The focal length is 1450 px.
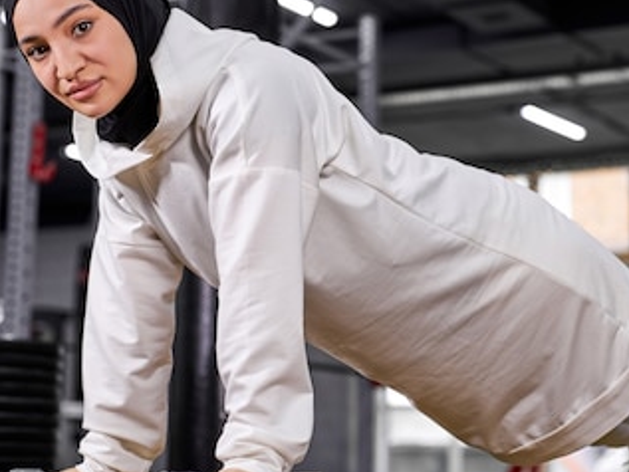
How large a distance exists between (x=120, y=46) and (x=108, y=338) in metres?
0.43

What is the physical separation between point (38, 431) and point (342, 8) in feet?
18.2

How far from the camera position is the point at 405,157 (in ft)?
6.16

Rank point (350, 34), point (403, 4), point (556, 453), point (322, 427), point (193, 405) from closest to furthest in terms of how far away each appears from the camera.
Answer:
point (556, 453), point (193, 405), point (350, 34), point (403, 4), point (322, 427)

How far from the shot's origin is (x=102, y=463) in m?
1.98

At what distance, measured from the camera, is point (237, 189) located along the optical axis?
1675 mm

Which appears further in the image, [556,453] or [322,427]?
[322,427]

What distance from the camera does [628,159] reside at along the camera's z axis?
12.3m

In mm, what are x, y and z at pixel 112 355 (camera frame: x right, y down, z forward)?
(-269, 159, 1952)

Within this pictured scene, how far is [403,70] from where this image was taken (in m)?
10.2

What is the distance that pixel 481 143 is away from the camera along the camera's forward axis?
1225 cm

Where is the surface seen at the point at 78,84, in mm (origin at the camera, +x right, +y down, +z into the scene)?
(-279, -180, 1730)

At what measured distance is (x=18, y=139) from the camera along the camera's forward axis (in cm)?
470

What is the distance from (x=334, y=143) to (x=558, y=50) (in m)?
8.08

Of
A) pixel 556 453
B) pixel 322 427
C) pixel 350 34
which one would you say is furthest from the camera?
pixel 322 427

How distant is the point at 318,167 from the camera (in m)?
1.75

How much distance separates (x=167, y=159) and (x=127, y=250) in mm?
200

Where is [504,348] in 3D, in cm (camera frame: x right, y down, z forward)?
(25, 15, 188)

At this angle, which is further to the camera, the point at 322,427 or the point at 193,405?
the point at 322,427

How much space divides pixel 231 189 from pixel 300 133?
4.3 inches

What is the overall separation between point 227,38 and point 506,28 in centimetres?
740

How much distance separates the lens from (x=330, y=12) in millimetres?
7464

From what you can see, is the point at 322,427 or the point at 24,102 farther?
the point at 322,427
